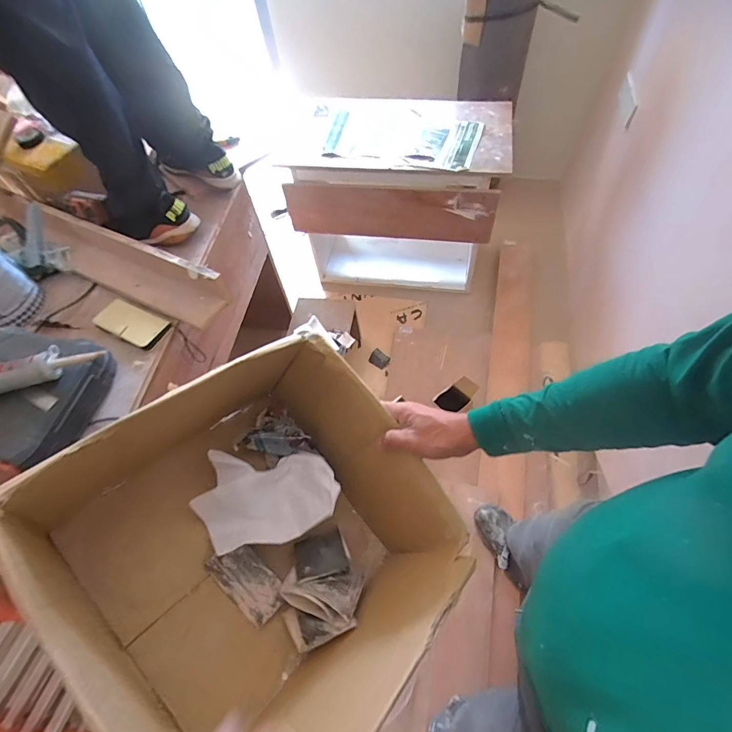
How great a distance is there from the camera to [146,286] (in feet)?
3.116

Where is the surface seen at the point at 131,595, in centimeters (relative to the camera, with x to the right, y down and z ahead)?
(-28.4, 27.9, 48.7)

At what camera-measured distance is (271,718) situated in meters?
0.472

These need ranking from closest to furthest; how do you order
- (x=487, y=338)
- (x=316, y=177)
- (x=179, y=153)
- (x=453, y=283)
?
(x=179, y=153), (x=316, y=177), (x=487, y=338), (x=453, y=283)

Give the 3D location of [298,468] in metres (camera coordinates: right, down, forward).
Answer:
(-0.097, 0.146, 0.575)

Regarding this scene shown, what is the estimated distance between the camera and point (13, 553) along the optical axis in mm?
319

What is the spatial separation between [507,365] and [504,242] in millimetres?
612

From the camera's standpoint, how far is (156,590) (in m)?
0.502

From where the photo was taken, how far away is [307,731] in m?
0.427

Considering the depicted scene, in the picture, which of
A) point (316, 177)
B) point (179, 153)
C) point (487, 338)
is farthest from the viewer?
point (487, 338)

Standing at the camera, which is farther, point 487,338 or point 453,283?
point 453,283

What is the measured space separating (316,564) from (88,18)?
114.1cm

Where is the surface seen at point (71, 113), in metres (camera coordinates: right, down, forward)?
(-0.569, -0.487, 0.775)

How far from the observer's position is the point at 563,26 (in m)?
1.393

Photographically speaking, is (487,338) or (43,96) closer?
(43,96)

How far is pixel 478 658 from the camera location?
3.523ft

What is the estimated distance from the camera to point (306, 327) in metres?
1.409

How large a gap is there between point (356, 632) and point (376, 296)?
146.1 cm

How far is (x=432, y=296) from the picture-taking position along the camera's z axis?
1769 millimetres

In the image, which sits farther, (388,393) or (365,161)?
(388,393)

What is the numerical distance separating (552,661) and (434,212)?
1.375 m

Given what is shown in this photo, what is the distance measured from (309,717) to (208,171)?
1.171m

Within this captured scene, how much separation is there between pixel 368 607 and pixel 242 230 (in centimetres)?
106.3
